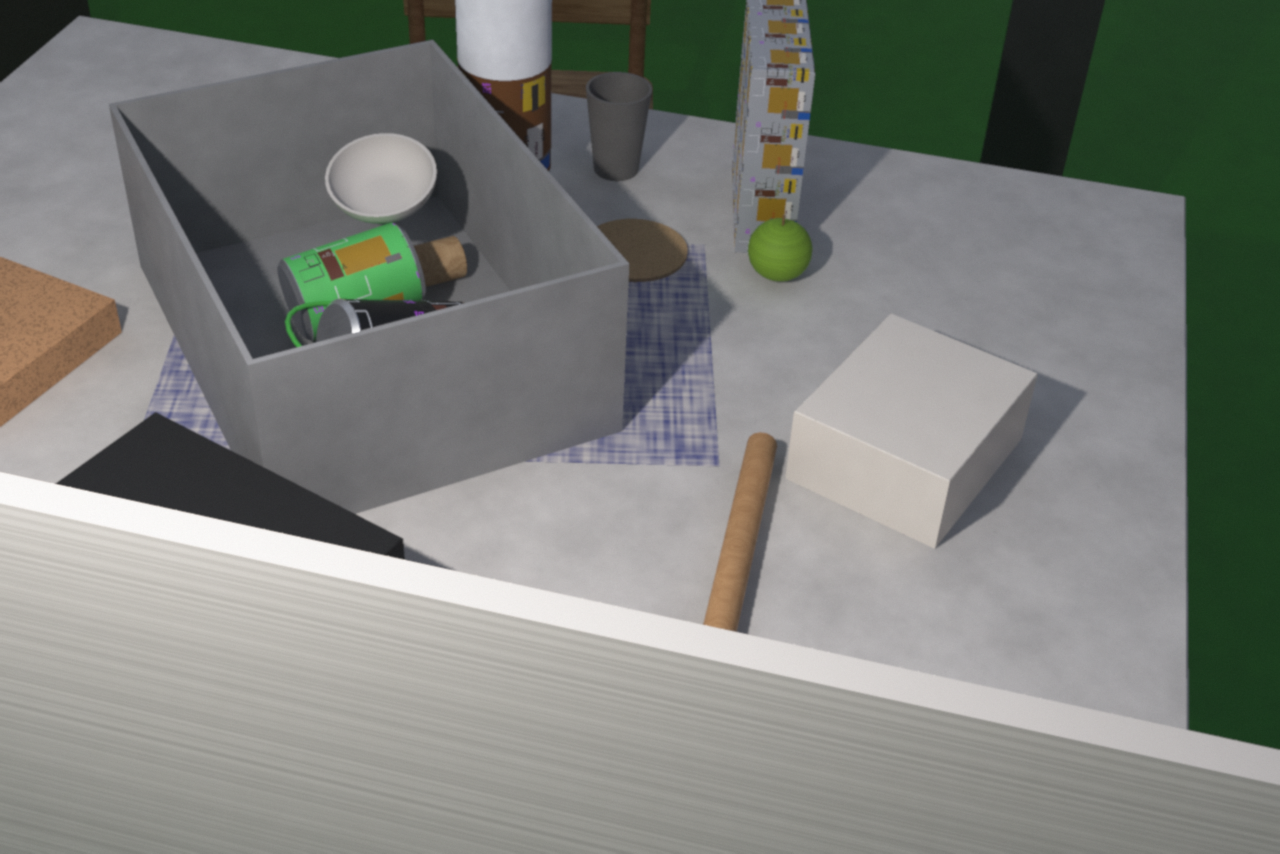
Prompt: distance from camera to the bowl at [381, 178] (m)?
Response: 1.4

Prompt: distance from camera to the cup at [617, 123] (m)?
Response: 1.6

Prompt: Measure the coaster at [646, 247] to the box at [910, 428], straight line. (in m)
Response: 0.4

Prompt: Quick one: the spot at [800, 442] or the coaster at [646, 247], which is farther out from the camera?
Response: coaster at [646, 247]

Prompt: At what distance from the camera does the box at [910, 428] appear (m)?
Response: 1.3

